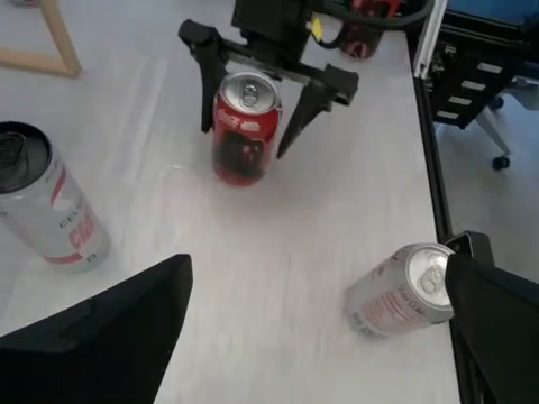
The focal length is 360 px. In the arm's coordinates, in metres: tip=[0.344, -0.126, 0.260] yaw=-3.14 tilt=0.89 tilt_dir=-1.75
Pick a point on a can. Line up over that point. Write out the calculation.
Can: at (7, 167)
Going straight down, the gripper lands at: (231, 368)
Gap right in the image ≈ -0.159 m
Gap up in the image ≈ 0.093 m
Image right, in the arm's axes = (cos(yaw), sin(yaw)) = (cos(-3.14), sin(-3.14)) = (-1.000, -0.002)
Image up, in the arm's axes = (-sin(yaw), cos(yaw)) = (0.002, -1.000)
Move = gap right · image right + gap up · image up = -0.159 · (-1.000, -0.002) + 0.093 · (0.002, -1.000) = (0.159, -0.093) m
Goal = tip + move = (0.344, -0.126) + (0.159, -0.093) = (0.503, -0.219) m
Distance to move = √(0.159² + (-0.093)²) = 0.184 m
Already lined up (within 0.02 m)? 0.184 ≥ 0.02, so no
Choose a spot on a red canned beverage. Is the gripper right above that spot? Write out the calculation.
Red canned beverage: at (247, 106)
Going straight down, the gripper lands at: (231, 368)
Gap right in the image ≈ -0.012 m, after correcting for the viewing angle (in raw pixels, the point is right of the landing spot)
Gap up in the image ≈ 0.200 m
Image right, in the arm's axes = (cos(yaw), sin(yaw)) = (cos(-3.14), sin(-3.14)) = (-1.000, -0.002)
Image up, in the arm's axes = (-sin(yaw), cos(yaw)) = (0.002, -1.000)
Move = gap right · image right + gap up · image up = -0.012 · (-1.000, -0.002) + 0.200 · (0.002, -1.000) = (0.012, -0.200) m
Goal = tip + move = (0.344, -0.126) + (0.012, -0.200) = (0.356, -0.326) m
Distance to move = √(0.012² + (-0.200)²) = 0.200 m
Lined up (within 0.02 m)? 0.200 ≥ 0.02, so no
